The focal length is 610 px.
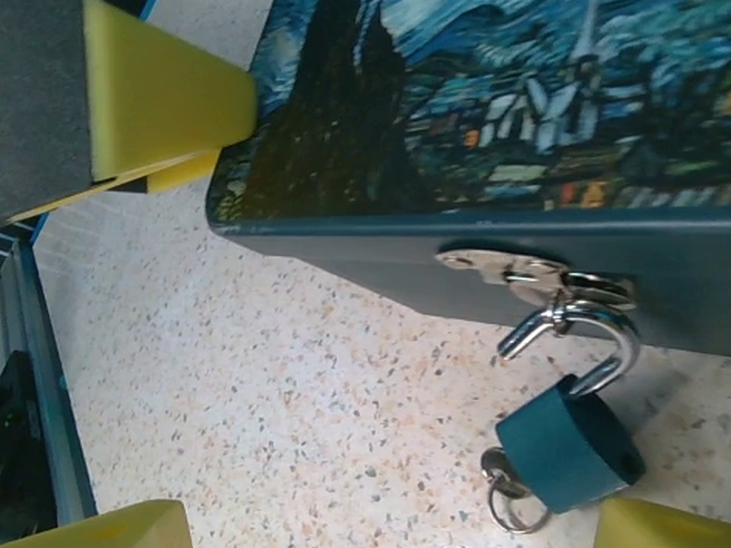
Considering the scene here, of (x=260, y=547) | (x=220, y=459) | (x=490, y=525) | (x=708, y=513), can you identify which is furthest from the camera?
(x=220, y=459)

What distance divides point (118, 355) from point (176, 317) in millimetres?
67

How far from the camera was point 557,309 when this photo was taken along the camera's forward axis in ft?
0.335

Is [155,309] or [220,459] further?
[155,309]

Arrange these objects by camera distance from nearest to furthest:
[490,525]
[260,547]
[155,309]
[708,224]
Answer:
[708,224], [490,525], [260,547], [155,309]

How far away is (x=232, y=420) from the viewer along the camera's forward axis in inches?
9.65

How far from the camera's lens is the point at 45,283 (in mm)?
521

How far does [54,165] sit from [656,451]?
138 millimetres

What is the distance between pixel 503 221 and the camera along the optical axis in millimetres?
81

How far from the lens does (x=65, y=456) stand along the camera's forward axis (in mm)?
365

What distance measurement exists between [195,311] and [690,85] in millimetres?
267

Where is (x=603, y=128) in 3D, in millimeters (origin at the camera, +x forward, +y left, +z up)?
(74, -29, 18)

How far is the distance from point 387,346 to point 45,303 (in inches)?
16.25

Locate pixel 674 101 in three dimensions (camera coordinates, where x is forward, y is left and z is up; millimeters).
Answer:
(68, -35, 20)

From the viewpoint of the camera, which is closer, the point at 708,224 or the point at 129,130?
the point at 708,224

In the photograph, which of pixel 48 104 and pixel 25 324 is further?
pixel 25 324

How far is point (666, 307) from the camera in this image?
9.7 cm

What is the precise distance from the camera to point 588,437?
0.113 metres

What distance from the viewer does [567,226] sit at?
0.245 ft

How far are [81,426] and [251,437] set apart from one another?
180mm

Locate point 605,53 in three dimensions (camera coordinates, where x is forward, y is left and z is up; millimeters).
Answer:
(78, -31, 28)

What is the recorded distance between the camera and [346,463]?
19.0cm

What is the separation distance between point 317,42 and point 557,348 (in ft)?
0.304
